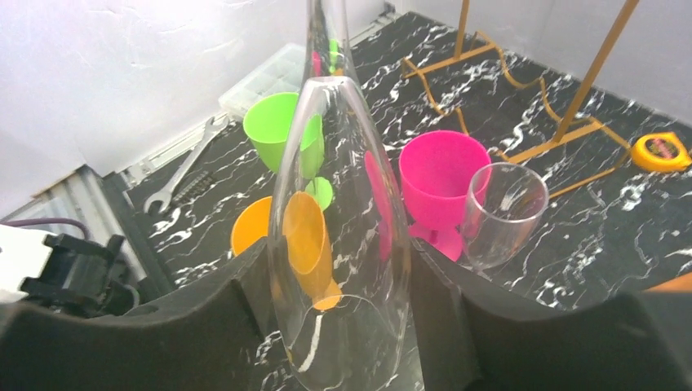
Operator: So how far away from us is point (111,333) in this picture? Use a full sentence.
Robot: From the viewpoint of this photo, point (111,333) is 45 millimeters away.
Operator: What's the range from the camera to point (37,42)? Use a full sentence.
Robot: Point (37,42) is at a depth of 492 millimeters.
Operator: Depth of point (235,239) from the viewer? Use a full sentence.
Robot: The z-distance from the camera to point (235,239) is 314 millimeters.
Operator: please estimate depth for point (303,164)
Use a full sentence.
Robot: The depth of point (303,164) is 102 millimeters.
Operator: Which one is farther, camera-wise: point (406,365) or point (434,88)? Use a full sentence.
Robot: Between point (406,365) and point (434,88), the greater distance from the camera belongs to point (434,88).
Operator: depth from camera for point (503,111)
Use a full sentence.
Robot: Point (503,111) is at a depth of 586 millimeters.
